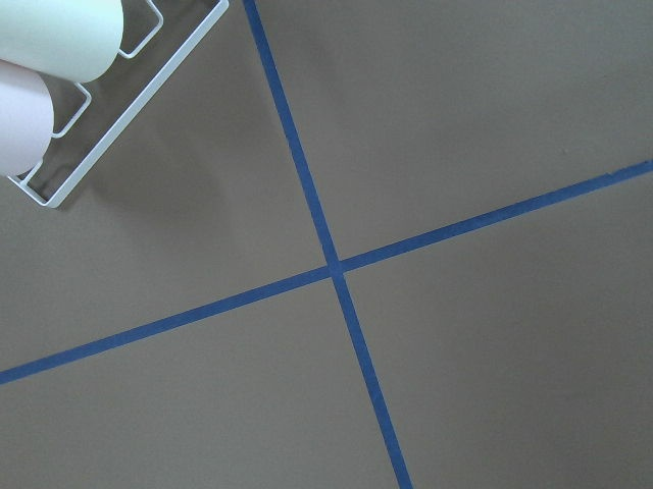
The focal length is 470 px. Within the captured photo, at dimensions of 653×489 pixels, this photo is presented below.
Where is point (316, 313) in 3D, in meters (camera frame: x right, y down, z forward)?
(-0.008, 0.052, 0.377)

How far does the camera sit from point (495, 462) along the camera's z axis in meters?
0.367

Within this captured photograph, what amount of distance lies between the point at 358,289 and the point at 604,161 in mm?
221

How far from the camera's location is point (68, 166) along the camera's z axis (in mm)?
387

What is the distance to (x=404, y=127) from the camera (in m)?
0.383

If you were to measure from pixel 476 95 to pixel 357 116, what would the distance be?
0.098 metres

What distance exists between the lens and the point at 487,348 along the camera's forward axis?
0.372 metres

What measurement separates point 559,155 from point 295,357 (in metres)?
0.265

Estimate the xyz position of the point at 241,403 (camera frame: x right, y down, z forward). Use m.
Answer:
(-0.068, 0.124, 0.375)

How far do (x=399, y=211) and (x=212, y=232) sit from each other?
0.151 metres

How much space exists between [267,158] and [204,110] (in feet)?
0.216

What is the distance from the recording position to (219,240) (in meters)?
0.382

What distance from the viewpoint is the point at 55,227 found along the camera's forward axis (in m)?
0.387

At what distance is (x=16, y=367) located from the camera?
38.2cm

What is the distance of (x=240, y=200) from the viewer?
1.258ft

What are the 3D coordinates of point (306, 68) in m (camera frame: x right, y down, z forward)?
(-0.017, -0.146, 0.388)

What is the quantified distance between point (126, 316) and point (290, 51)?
9.97 inches

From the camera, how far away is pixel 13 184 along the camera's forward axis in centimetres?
39.0
